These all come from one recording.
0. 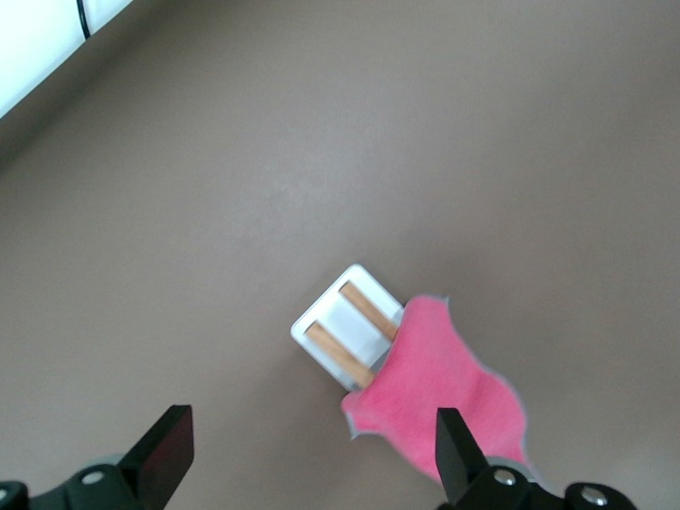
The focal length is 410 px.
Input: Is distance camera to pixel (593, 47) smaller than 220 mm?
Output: No
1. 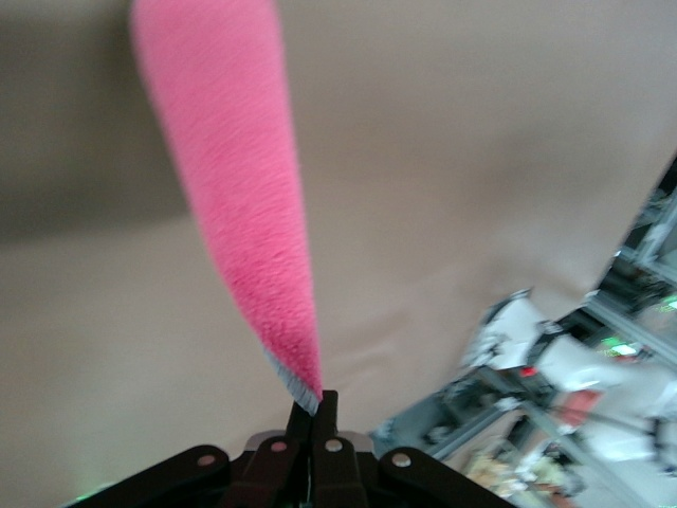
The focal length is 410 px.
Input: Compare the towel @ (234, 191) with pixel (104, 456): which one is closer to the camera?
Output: towel @ (234, 191)
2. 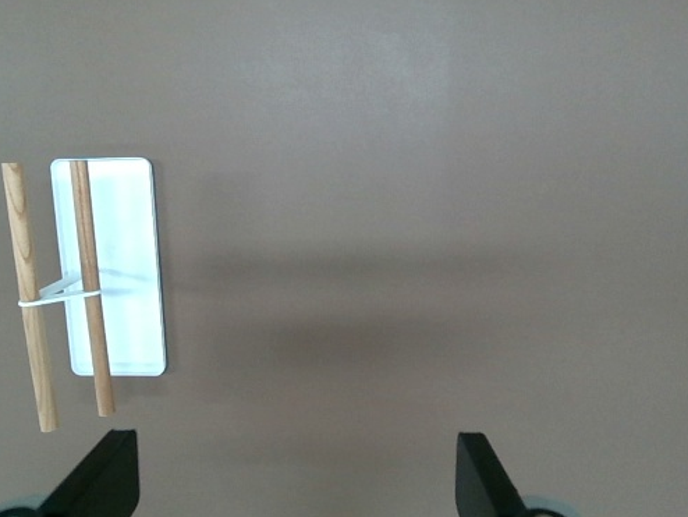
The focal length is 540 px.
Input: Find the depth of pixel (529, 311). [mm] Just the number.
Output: 582
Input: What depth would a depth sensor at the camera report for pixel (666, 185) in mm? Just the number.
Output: 553
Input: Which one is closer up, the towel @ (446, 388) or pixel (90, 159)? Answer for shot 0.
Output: towel @ (446, 388)
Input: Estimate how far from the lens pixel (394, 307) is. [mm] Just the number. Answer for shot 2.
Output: 585
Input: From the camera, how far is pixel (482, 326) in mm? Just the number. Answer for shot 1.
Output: 1079
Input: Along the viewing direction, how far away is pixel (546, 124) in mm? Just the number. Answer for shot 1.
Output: 729
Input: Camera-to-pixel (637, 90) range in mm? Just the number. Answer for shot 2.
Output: 534
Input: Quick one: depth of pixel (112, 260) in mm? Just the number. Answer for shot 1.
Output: 394
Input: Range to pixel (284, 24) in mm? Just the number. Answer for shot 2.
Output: 528
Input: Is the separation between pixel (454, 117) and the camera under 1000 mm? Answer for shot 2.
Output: Yes
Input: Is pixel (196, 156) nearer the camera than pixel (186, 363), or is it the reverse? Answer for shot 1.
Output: pixel (196, 156)
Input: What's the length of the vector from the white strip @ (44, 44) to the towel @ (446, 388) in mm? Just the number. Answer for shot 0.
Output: 511
